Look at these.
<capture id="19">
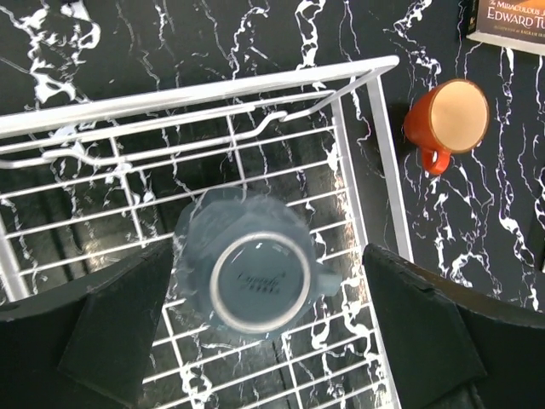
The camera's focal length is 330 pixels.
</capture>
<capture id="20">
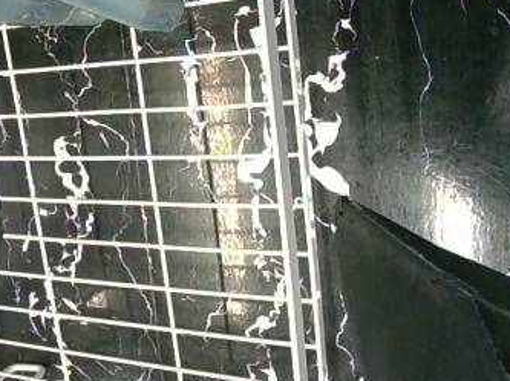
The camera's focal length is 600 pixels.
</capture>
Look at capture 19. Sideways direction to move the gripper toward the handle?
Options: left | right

right

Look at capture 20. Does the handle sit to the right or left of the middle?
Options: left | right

left

